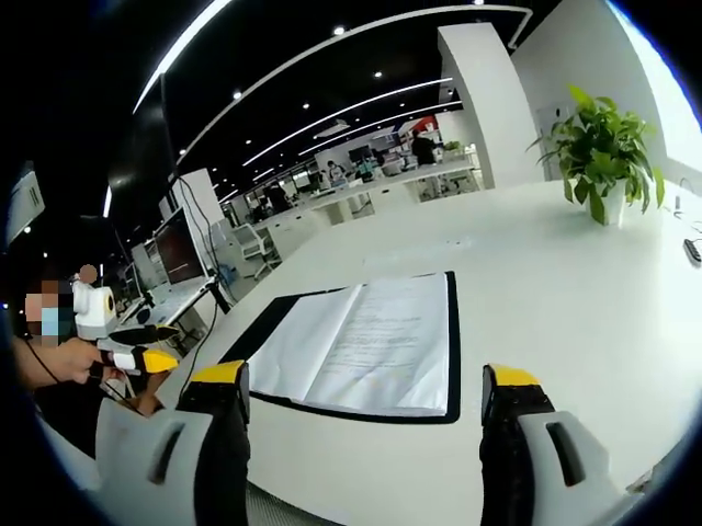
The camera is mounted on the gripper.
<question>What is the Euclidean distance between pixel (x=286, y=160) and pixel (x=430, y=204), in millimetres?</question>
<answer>approximately 5627 mm</answer>
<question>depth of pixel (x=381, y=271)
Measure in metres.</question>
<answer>approximately 0.575 m</answer>
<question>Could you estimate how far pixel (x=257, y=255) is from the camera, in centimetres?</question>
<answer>approximately 327.6 cm</answer>
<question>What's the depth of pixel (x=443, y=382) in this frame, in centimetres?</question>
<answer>approximately 23.3 cm</answer>
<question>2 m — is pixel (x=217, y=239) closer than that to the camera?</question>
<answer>no</answer>
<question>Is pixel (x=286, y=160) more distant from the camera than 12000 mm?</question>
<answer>no</answer>
